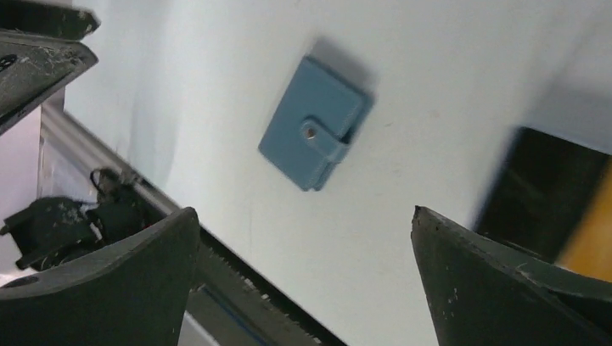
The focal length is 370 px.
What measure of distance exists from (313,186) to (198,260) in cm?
21.8

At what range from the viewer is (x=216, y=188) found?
43.3cm

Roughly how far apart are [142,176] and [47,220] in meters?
0.128

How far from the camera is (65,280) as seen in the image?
76 mm

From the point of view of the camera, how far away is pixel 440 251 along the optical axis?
0.392ft

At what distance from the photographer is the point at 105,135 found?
1.784 ft

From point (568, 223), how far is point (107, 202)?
52.1 centimetres

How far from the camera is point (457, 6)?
263mm

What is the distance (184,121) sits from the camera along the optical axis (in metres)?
0.444

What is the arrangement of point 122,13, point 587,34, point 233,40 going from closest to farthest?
point 587,34 < point 233,40 < point 122,13

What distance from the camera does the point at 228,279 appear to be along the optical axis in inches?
17.54

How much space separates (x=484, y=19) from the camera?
0.255 metres

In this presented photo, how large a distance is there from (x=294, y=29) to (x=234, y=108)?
109mm

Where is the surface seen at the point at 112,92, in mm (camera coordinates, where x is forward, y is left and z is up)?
(516, 275, 115)

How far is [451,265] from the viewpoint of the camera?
0.109 m

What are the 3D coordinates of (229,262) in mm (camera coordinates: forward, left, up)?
(444, 93, -109)

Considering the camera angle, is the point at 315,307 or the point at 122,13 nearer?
the point at 315,307

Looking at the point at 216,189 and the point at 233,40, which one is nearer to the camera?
the point at 233,40

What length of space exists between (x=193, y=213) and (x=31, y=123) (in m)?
0.681

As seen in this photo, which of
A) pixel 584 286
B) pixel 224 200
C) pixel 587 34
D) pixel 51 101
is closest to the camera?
pixel 584 286

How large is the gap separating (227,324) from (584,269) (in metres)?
0.382

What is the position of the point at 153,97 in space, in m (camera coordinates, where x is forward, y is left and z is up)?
(0.468, 0.197, 0.097)

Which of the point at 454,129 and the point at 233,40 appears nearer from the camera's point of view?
the point at 454,129
